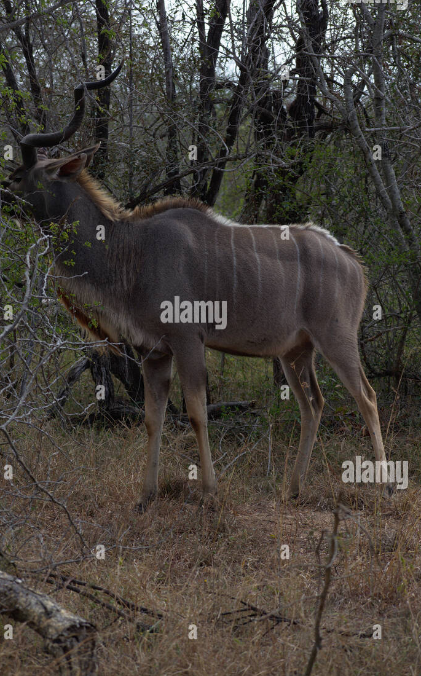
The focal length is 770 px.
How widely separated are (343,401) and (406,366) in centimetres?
71

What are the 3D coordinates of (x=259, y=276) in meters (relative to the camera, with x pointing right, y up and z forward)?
(0.30, 0.38, 4.76)

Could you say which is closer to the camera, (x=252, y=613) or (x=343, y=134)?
(x=252, y=613)

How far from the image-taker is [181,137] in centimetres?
622

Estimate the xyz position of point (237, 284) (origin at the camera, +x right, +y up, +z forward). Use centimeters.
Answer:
(16, 33, 473)

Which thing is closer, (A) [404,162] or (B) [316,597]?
(B) [316,597]

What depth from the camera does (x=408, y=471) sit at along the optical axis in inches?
200

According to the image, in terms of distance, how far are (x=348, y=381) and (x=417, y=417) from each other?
1.25 m

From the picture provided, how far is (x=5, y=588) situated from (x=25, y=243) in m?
2.24

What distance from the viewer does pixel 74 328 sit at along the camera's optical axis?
18.0ft

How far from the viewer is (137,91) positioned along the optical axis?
238 inches

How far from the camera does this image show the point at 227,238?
4831mm

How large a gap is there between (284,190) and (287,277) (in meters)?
1.77

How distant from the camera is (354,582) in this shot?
3.42 metres

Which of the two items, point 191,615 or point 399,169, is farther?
point 399,169

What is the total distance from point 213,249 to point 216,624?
7.88 ft

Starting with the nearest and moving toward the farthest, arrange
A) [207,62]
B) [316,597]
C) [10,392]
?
[316,597] < [10,392] < [207,62]

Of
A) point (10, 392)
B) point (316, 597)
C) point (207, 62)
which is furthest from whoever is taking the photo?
point (207, 62)

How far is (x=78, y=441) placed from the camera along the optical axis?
18.1 ft

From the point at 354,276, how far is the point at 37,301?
80.9 inches

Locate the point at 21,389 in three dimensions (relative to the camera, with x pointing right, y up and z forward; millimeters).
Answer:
(-1003, -272, 4071)

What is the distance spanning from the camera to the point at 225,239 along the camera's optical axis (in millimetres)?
4830

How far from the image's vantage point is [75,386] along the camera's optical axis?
22.2 feet
